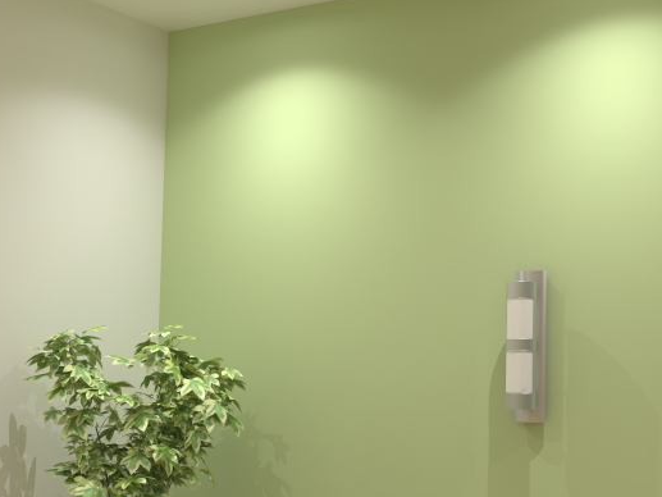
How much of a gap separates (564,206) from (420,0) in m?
1.12

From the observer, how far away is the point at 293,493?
489 cm

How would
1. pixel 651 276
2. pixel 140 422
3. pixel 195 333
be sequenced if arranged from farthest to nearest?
pixel 195 333
pixel 140 422
pixel 651 276

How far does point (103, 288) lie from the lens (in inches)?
202

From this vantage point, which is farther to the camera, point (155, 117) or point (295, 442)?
point (155, 117)

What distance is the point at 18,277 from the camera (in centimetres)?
474

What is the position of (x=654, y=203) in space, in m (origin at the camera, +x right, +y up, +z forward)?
(1.19, 0.17, 4.14)

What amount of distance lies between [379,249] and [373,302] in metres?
0.23

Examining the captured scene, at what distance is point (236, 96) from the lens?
17.4 ft

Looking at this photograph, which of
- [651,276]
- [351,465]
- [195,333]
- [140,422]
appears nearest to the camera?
[651,276]

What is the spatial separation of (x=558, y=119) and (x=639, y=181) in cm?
42

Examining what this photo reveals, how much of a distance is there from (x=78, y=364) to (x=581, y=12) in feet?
7.88

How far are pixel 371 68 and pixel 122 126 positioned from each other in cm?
122

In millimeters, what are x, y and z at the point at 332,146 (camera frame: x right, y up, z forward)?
(6, 442, 4976)

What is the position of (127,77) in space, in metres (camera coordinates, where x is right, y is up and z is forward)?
(-0.94, 0.79, 5.34)

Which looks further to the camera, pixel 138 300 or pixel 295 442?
pixel 138 300

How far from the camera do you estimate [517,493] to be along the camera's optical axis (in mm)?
4313

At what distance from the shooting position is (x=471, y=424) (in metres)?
4.45

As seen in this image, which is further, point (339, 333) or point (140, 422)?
point (339, 333)

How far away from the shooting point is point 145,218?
539 cm

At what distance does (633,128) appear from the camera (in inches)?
166

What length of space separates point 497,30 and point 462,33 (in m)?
0.16

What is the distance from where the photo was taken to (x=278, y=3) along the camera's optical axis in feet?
16.8
